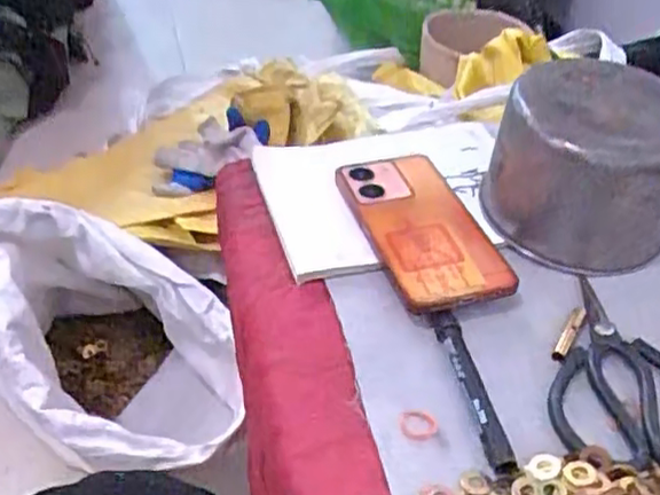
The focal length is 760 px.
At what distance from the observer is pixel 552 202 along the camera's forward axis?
49.9 centimetres

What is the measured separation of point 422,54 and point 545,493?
1.01m

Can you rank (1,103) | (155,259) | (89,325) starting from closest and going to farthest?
(155,259) → (89,325) → (1,103)

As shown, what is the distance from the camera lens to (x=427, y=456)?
409 millimetres

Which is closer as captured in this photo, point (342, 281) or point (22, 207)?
point (342, 281)

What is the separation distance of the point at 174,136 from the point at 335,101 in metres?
0.23

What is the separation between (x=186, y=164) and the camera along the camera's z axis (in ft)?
3.24

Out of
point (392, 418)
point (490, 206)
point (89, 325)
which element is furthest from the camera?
point (89, 325)

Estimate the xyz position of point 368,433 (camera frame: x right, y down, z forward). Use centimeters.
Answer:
(2.1, 10.3, 41.7)

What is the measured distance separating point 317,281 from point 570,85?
206mm

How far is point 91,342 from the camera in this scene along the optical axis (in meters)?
0.95

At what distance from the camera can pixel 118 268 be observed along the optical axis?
750 mm

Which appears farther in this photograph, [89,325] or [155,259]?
[89,325]

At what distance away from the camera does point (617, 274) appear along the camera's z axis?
50.5 centimetres

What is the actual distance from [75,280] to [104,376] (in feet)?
0.59

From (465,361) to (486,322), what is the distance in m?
0.04

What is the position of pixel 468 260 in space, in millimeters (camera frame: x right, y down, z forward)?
(88, 8, 482)

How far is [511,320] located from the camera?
472 mm

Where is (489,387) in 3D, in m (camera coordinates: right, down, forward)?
(0.093, 0.081, 0.436)

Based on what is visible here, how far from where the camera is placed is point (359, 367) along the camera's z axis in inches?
17.53

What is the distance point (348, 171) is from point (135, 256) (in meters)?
0.27

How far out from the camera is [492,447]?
1.330 ft

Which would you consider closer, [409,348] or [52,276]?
[409,348]
